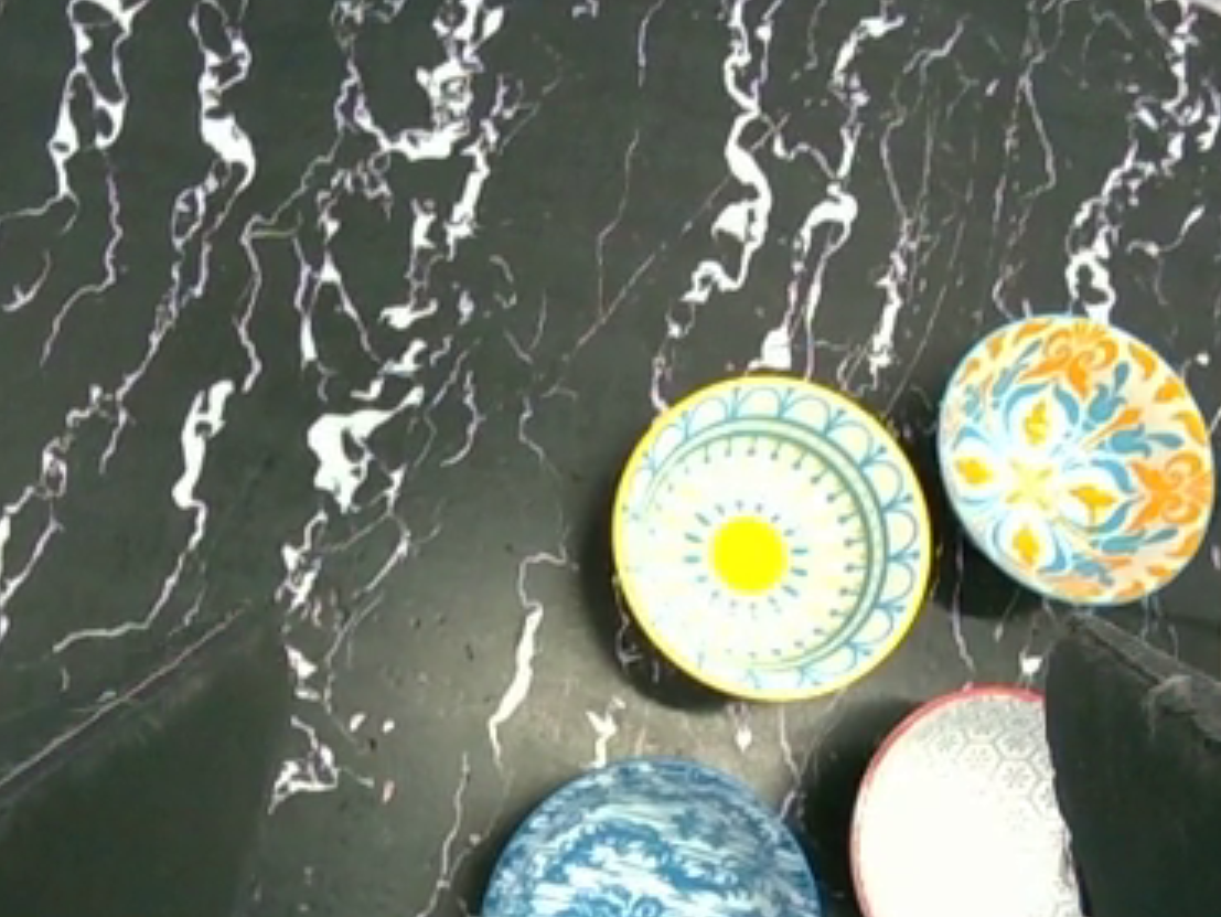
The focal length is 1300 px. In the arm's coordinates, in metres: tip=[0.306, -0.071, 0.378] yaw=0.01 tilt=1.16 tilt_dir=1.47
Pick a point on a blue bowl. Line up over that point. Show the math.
Blue bowl: at (653, 902)
Where the gripper would land: (445, 774)
Gap right in the picture ≈ 0.079 m
Gap up in the picture ≈ -0.047 m
Picture right, in the arm's axes = (cos(yaw), sin(yaw)) = (cos(0.01), sin(0.01)) = (1.000, 0.010)
Picture up, in the arm's axes = (-sin(yaw), cos(yaw)) = (-0.010, 1.000)
Move = gap right × picture right + gap up × picture up = 0.079 × (1.000, 0.010) + (-0.047) × (-0.010, 1.000) = (0.079, -0.046) m
Target = tip + move = (0.306, -0.071) + (0.079, -0.046) = (0.385, -0.117) m
Distance to move = √(0.079² + (-0.046)²) = 0.091 m
Already lined up (within 0.02 m)? 0.091 ≥ 0.02, so no
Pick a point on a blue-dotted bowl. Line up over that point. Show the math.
Blue-dotted bowl: at (772, 514)
Where the gripper would land: (445, 774)
Gap right in the picture ≈ 0.126 m
Gap up in the picture ≈ 0.104 m
Picture right, in the arm's axes = (cos(yaw), sin(yaw)) = (cos(0.01), sin(0.01)) = (1.000, 0.010)
Picture up, in the arm's axes = (-sin(yaw), cos(yaw)) = (-0.010, 1.000)
Move = gap right × picture right + gap up × picture up = 0.126 × (1.000, 0.010) + 0.104 × (-0.010, 1.000) = (0.125, 0.105) m
Target = tip + move = (0.306, -0.071) + (0.125, 0.105) = (0.431, 0.034) m
Distance to move = √(0.125² + 0.105²) = 0.163 m
Already lined up (within 0.02 m)? 0.163 ≥ 0.02, so no
